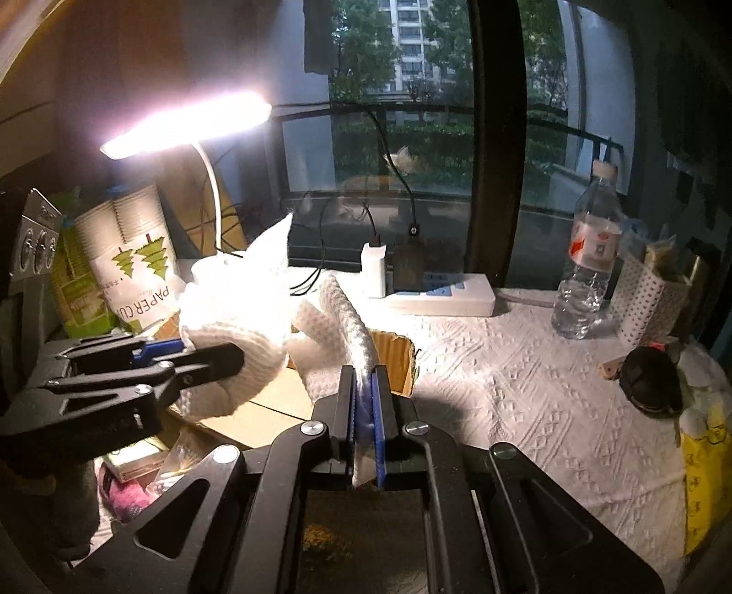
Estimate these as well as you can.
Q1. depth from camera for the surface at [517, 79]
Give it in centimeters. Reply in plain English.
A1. The surface at [517, 79] sits 26.5 centimeters from the camera.

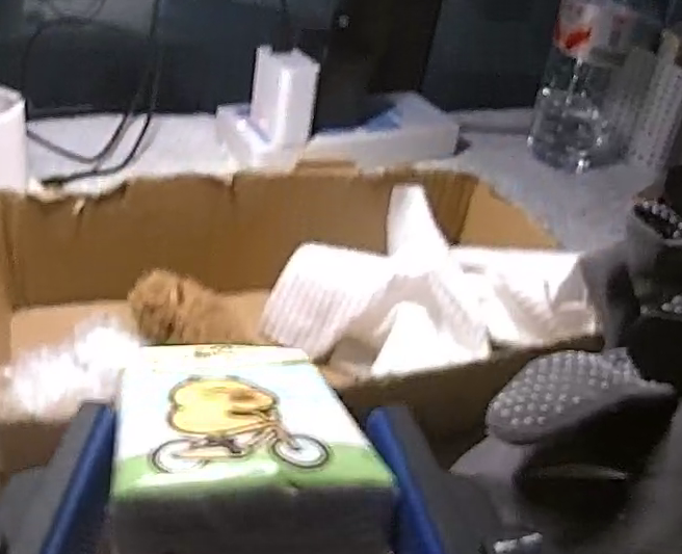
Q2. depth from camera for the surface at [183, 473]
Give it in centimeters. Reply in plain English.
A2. The surface at [183, 473] sits 9.3 centimeters from the camera.

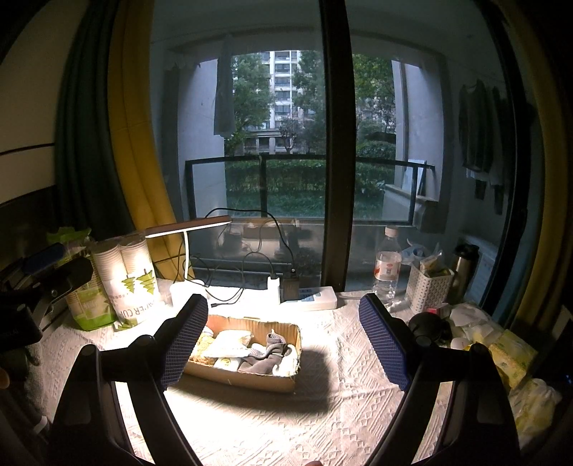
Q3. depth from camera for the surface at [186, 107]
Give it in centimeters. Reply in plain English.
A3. The surface at [186, 107] sits 55.8 centimeters from the camera.

